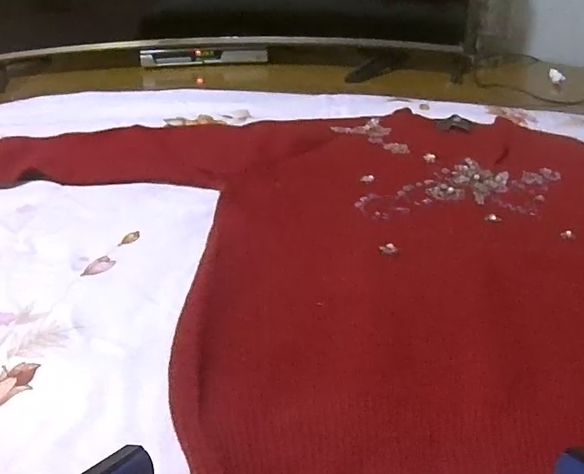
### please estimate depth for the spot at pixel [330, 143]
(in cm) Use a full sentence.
In this image, the depth of the spot at pixel [330, 143] is roughly 65.1 cm.

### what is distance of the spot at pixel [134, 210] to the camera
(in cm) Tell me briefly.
The depth of the spot at pixel [134, 210] is 51.9 cm.

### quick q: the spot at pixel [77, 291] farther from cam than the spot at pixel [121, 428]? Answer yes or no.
yes

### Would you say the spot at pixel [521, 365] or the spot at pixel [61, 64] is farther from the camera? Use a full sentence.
Seen from the camera, of the spot at pixel [521, 365] and the spot at pixel [61, 64] the further one is the spot at pixel [61, 64].

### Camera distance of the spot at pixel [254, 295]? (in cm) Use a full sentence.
The range from the camera to the spot at pixel [254, 295] is 40.3 cm.

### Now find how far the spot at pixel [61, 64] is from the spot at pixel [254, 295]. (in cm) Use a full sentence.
Measured in 3D, the distance from the spot at pixel [254, 295] to the spot at pixel [61, 64] is 113.1 cm.

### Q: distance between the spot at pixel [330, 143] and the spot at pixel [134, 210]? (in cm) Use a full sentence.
The spot at pixel [134, 210] lies at a distance from the spot at pixel [330, 143] of about 23.2 cm.

